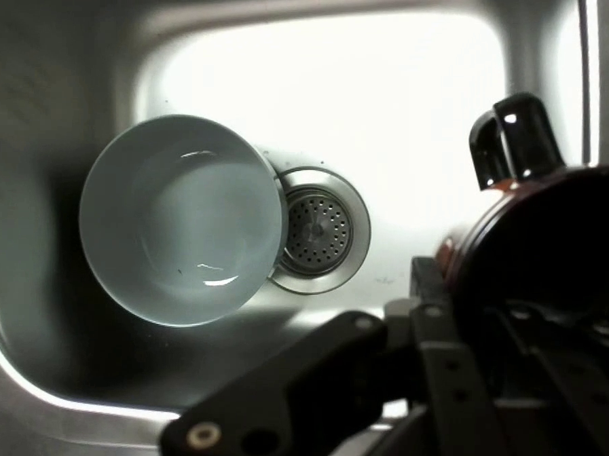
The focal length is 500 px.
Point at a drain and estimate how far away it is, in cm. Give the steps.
Position in the image: (321, 233)
Edges: (314, 275), (322, 190)
Size in pixels = sqrt((322 - 314)^2 + (275 - 190)^2) = 85 px
Actual size ≈ 8.1 cm
Distance = focal length * actual size / size in pixels = 500 * 8.1 / 85 = 47.6 cm
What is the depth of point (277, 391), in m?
0.095
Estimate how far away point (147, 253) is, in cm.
48.3
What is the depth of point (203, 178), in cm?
48.1
